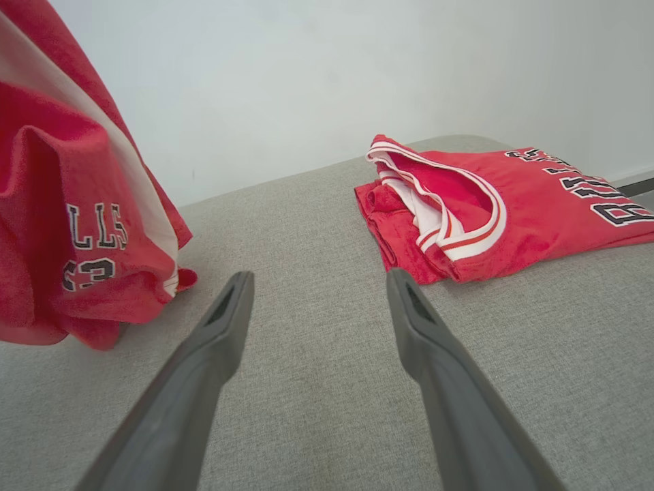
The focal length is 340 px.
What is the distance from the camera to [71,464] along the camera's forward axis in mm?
181

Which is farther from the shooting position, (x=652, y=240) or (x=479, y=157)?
(x=479, y=157)

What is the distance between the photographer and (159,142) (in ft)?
2.027

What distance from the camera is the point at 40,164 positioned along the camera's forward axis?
6.43 inches

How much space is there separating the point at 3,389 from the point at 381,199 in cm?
33.1

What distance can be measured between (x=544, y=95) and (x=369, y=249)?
2.078 ft

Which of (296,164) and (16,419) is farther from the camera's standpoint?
(296,164)

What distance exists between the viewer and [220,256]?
1.047 feet

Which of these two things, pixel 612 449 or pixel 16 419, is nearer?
pixel 612 449

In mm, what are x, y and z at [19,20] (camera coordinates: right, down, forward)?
(-150, -110, 163)

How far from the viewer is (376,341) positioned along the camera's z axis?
210 mm

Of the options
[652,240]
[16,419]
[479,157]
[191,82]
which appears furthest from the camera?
[191,82]

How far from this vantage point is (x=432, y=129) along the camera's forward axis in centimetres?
67.8

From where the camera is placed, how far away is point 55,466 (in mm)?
181

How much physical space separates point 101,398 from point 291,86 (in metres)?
0.555

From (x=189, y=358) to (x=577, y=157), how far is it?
919 mm

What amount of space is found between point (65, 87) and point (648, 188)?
1.094 metres

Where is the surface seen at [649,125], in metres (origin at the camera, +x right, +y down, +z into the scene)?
(0.721, -0.269, 0.727)

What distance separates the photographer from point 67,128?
0.169 metres

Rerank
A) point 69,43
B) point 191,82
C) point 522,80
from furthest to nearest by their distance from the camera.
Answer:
1. point 522,80
2. point 191,82
3. point 69,43

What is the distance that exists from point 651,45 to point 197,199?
3.136 feet

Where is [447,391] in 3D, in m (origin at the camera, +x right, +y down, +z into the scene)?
(0.025, 0.030, 0.067)

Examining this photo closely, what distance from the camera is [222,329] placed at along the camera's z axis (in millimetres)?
84
